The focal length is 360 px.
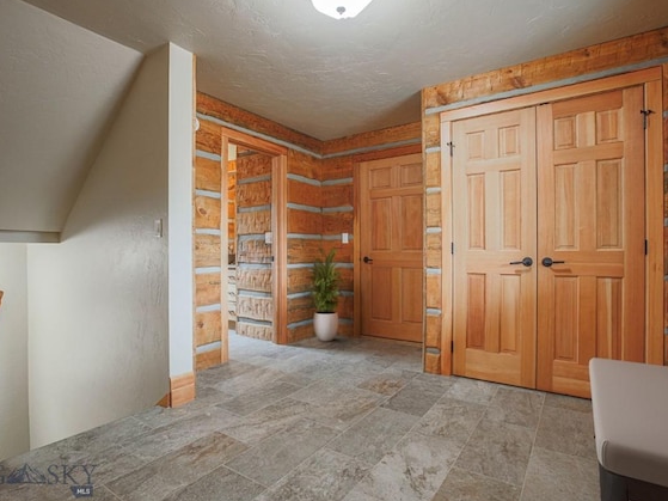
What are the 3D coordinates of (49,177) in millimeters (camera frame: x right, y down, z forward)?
(-2165, -555, 2774)

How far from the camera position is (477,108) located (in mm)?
2771

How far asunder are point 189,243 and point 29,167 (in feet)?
4.49

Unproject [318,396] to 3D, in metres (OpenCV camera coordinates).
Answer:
(-0.11, 1.02, 2.55)

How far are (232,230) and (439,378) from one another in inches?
162

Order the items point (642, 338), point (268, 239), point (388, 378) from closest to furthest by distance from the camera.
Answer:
point (642, 338)
point (388, 378)
point (268, 239)

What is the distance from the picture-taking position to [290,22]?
2116mm

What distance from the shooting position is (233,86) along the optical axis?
9.82 feet

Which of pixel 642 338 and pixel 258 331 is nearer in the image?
pixel 642 338

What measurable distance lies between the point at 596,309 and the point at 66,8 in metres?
3.64

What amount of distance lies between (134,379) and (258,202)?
2.35 metres

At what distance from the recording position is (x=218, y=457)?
178cm

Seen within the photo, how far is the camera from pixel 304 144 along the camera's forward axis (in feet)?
14.0

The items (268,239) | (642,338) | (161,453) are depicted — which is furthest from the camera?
(268,239)

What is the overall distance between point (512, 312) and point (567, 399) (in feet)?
2.13

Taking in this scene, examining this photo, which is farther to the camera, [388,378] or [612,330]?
[388,378]

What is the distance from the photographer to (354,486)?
155cm

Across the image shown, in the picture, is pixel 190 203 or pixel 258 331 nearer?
pixel 190 203

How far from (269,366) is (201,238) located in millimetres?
1265

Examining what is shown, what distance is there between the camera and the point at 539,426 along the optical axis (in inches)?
81.9

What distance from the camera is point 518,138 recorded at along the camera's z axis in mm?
2657

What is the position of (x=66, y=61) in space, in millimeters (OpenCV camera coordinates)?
(-1631, -1150, 2223)

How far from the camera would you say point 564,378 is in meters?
2.51
